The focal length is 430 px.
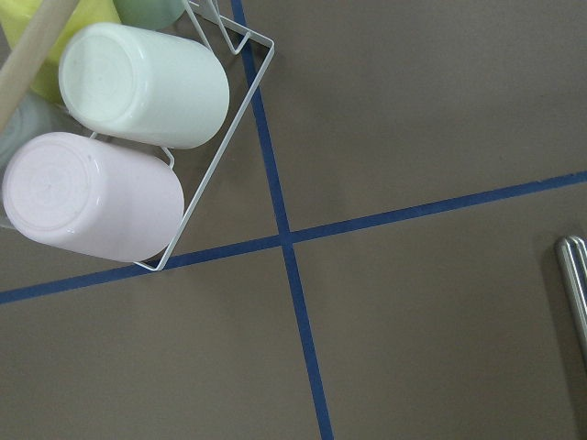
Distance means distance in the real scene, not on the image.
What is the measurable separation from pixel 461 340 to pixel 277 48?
306 mm

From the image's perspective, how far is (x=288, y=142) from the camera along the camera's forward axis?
381mm

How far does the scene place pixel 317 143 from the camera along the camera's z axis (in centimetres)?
38.2

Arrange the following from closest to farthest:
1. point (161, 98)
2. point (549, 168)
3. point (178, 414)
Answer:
point (161, 98) → point (178, 414) → point (549, 168)

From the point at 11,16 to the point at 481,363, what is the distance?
1.346 feet

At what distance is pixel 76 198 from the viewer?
20.9cm

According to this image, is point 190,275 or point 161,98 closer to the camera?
point 161,98

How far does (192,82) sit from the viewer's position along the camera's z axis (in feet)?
0.830

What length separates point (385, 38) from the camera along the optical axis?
1.293 feet

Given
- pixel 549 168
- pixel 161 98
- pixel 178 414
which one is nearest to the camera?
pixel 161 98

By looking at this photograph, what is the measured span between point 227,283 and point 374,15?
28.1 centimetres

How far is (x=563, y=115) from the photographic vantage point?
390 mm

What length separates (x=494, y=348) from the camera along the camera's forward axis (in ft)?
1.197

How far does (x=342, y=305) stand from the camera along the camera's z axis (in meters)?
0.366

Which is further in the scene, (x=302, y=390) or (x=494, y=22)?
(x=494, y=22)

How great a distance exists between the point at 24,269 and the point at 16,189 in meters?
0.186

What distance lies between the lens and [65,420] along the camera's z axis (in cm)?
35.0

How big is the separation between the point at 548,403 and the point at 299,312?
0.226m

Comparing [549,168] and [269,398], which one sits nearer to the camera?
[269,398]

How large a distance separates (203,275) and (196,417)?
117mm

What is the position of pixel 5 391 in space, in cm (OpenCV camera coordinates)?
(-24.0, 14.1, 35.2)

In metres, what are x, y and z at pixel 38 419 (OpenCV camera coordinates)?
(-0.210, 0.163, 0.350)

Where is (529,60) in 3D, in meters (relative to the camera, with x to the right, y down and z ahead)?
(0.219, -0.150, 0.395)
